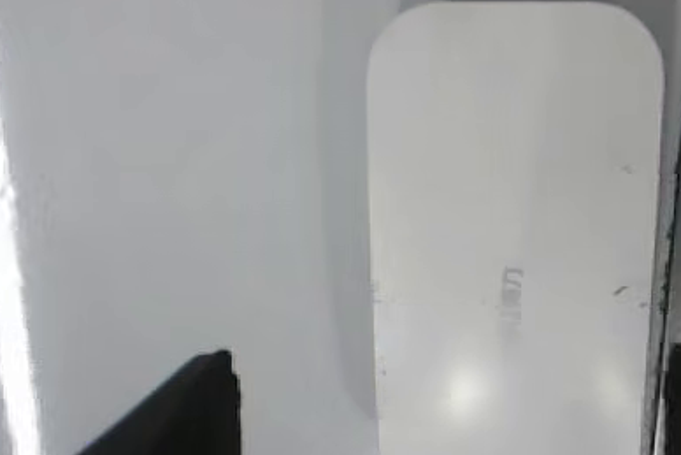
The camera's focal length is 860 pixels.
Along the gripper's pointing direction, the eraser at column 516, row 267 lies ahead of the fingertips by 7.0 cm.
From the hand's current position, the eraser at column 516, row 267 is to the right.
